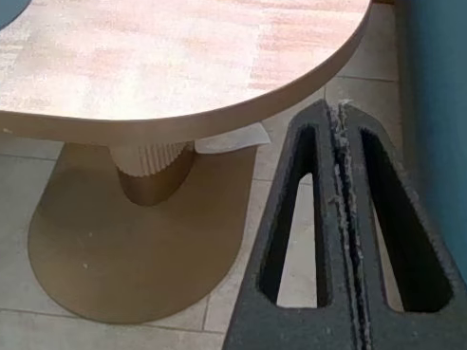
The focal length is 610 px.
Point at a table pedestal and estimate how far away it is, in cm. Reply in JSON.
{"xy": [137, 226], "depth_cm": 110.3}
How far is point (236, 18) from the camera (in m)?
0.364
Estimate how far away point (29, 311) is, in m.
1.003
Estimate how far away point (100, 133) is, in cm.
31.4
